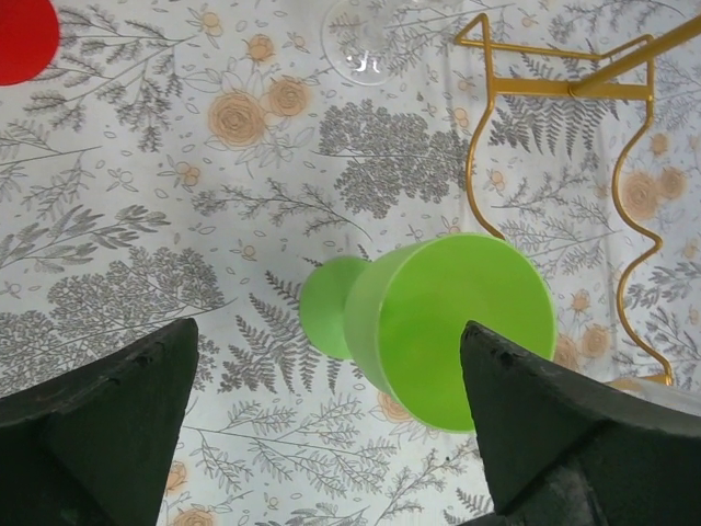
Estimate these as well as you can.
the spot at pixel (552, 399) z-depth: 0.086 meters
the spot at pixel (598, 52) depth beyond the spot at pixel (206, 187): 0.110 meters
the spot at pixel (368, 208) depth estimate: 0.359 meters
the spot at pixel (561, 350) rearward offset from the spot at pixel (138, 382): 0.309 meters
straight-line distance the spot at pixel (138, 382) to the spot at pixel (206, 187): 0.240 meters
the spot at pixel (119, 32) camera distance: 0.307 meters
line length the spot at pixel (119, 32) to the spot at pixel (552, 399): 0.342 meters
